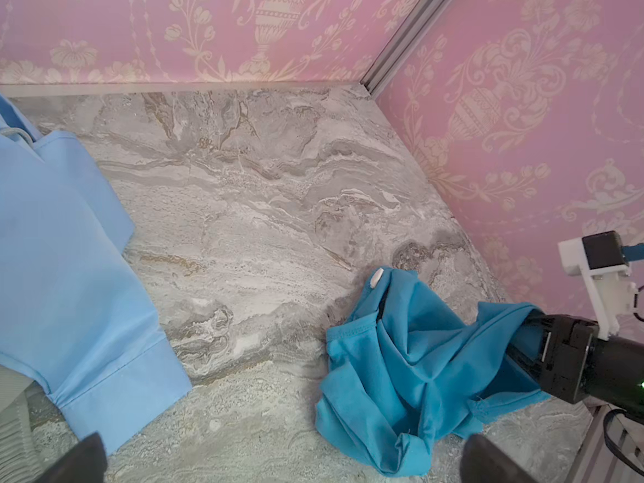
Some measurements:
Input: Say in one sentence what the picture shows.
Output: A robotic gripper is grasping a crumpled teal cloth on a marble-patterned surface, with a light blue cloth lying to the left.
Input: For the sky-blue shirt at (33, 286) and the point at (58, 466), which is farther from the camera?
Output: The sky-blue shirt at (33, 286).
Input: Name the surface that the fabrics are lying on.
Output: A grey marble-patterned surface
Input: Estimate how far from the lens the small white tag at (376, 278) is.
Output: 0.496m.
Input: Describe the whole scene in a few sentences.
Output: A black robotic gripper at the right holds a crumpled teal cloth with a small white piece on it, over a grey marble-patterned surface. A light blue garment or cloth lies at the left, with some pale ribbed fabric at the lower left corner. Pink walls with a pale ornamental floral pattern stand behind and to the right.
